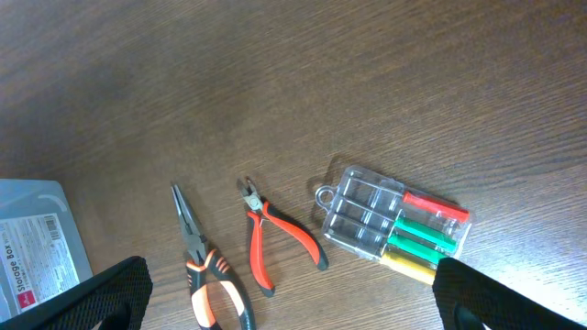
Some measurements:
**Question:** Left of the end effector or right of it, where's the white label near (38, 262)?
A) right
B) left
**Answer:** B

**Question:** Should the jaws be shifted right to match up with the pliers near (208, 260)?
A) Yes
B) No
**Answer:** B

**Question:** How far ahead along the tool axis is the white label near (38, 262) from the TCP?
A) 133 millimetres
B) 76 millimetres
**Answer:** A

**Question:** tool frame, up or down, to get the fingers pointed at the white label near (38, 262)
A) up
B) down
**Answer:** B

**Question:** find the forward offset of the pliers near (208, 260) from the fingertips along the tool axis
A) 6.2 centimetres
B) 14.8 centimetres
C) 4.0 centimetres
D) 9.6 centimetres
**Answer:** B

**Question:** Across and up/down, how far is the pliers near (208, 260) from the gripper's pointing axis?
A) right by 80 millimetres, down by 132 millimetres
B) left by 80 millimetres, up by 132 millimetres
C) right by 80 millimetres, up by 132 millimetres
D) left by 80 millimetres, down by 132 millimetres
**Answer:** D

